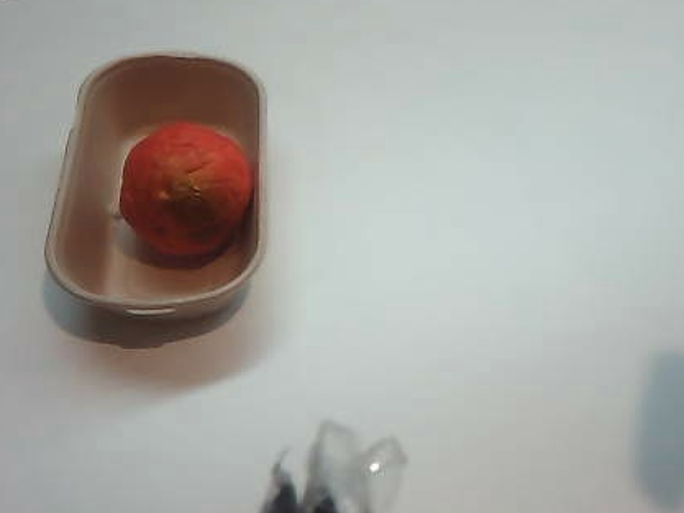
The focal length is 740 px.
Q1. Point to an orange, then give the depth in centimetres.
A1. x=186, y=187, 40 cm

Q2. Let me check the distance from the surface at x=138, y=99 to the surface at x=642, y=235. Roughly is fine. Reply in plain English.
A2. The Euclidean distance from the surface at x=138, y=99 to the surface at x=642, y=235 measures 34 cm.

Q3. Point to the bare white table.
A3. x=573, y=149

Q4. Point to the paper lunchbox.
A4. x=82, y=207

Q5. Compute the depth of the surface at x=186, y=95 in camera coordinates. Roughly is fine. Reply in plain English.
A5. Seen from the camera, the surface at x=186, y=95 lies at a depth of 49 cm.

